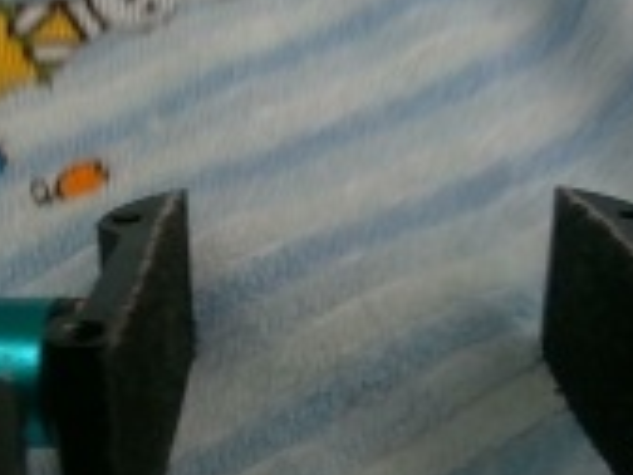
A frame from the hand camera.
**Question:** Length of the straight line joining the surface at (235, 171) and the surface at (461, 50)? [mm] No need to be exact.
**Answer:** 50

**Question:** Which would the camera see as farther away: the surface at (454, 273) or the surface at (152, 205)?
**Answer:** surface at (454, 273)

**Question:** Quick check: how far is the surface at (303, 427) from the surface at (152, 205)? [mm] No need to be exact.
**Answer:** 47

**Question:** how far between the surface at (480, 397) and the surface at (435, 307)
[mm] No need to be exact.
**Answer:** 16

